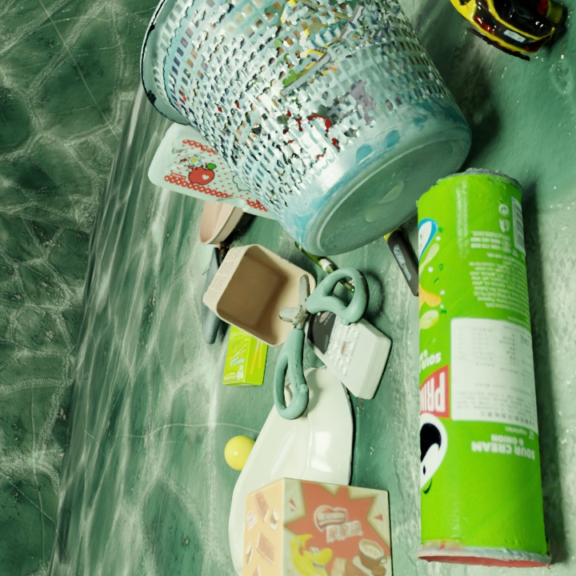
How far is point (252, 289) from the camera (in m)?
0.791
